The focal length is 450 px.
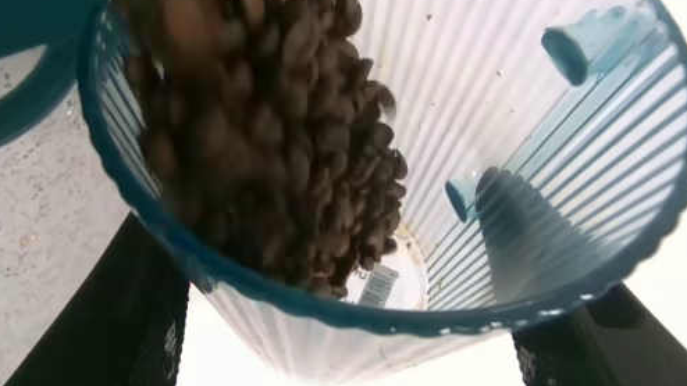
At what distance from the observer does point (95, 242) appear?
37.8cm

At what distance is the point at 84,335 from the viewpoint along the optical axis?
71mm

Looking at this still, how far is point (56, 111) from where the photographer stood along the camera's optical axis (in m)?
0.232

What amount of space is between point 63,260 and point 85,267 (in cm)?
5.0

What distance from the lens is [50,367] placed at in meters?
0.065

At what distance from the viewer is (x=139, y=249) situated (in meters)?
0.088

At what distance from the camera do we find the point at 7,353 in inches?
13.63

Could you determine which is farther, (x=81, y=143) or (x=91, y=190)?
(x=91, y=190)

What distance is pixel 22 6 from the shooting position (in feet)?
0.329

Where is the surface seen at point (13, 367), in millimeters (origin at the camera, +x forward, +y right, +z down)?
(372, -294, 155)

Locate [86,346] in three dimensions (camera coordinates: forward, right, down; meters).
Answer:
(0.069, -0.042, 0.025)

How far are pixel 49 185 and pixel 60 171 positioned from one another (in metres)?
0.011

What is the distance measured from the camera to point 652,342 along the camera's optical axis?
80 millimetres

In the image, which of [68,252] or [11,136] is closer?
[11,136]

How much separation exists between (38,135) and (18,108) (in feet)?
0.517

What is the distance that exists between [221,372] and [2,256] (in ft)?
0.873

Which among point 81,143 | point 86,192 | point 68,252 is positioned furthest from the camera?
point 68,252

